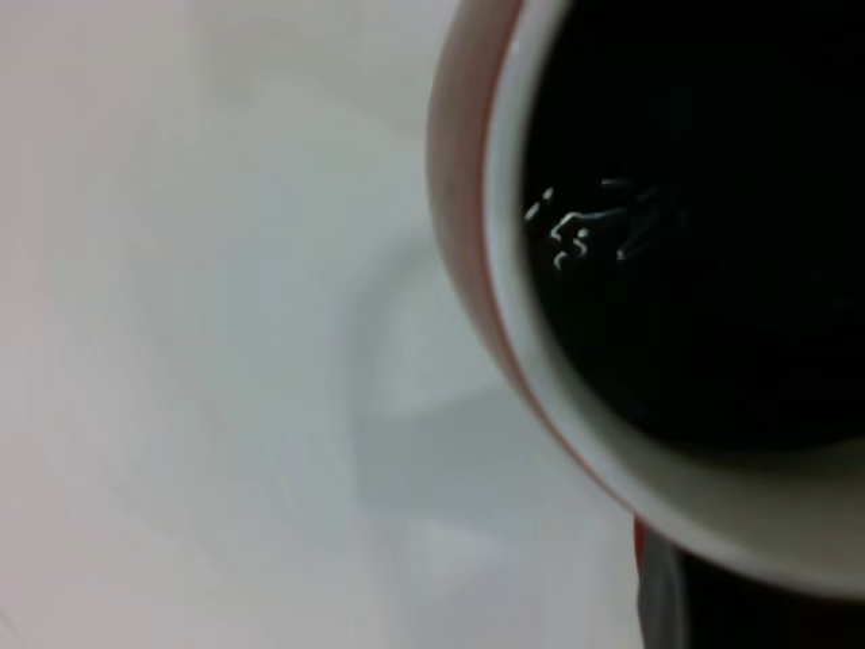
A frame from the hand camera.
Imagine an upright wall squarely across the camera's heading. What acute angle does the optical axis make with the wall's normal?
75 degrees.
